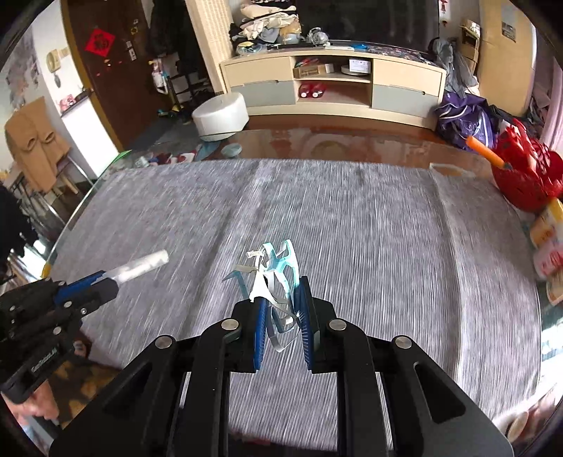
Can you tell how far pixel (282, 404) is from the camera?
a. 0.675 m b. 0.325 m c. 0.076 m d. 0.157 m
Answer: d
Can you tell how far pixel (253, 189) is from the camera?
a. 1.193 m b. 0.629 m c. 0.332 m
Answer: c
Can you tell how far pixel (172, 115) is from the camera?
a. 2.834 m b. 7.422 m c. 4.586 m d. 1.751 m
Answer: d
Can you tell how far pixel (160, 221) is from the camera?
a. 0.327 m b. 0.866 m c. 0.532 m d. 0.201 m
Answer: a
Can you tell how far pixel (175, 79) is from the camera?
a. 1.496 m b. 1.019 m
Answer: a
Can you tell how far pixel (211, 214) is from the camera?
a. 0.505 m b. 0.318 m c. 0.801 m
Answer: b
